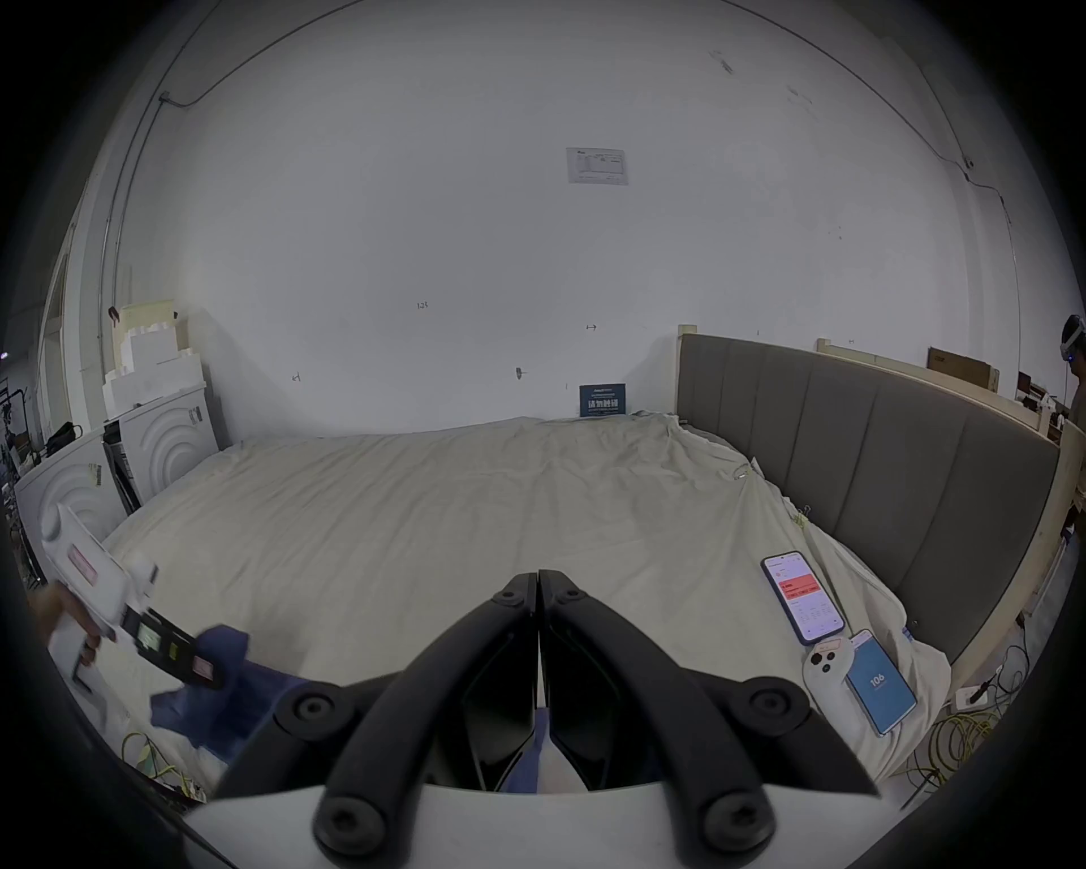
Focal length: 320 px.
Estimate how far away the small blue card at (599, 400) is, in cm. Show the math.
Physical size ~ 17.7 cm
Edges: (579, 401), (625, 399)
Apparent size = sqrt((625 - 579)**2 + (401 - 399)**2) = 46 px
Distance = focal length * physical size / apparent size = 320 * 17.7 / 46 = 123.1 cm
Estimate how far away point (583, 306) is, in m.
1.09
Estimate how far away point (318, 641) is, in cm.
30.5
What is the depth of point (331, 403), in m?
1.16
